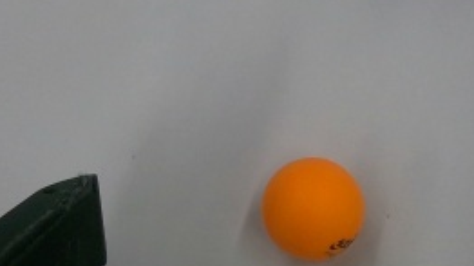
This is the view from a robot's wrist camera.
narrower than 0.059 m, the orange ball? yes
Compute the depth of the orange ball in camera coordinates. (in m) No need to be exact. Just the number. 0.14
